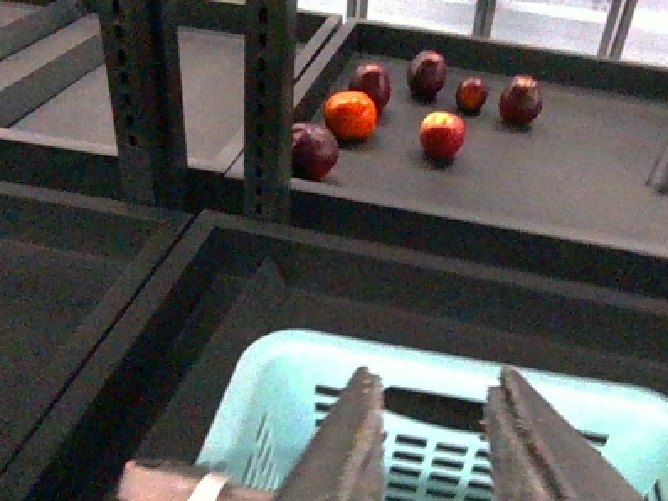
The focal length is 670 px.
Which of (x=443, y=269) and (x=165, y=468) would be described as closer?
(x=165, y=468)

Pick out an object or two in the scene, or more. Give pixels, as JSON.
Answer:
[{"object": "basket", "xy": [591, 427]}]

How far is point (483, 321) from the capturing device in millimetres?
746

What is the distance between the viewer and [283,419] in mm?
458

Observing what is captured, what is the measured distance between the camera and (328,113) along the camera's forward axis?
1.12 m

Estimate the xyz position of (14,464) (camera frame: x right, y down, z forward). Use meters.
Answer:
(-0.231, 0.156, 0.499)

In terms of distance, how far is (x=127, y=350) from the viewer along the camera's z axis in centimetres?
60.2

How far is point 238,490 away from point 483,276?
0.54 metres

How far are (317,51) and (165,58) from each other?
58.3 centimetres

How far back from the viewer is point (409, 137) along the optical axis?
116.6 cm

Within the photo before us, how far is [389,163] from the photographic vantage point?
1077 millimetres

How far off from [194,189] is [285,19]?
1.010ft

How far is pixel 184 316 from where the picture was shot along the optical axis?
71.3 centimetres

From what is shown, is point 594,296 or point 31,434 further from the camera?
point 594,296

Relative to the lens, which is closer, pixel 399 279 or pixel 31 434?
pixel 31 434

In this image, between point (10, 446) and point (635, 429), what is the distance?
444 millimetres

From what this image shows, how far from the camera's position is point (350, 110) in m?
1.11

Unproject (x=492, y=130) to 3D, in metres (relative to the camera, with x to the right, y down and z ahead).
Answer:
(0.290, -0.220, 1.212)
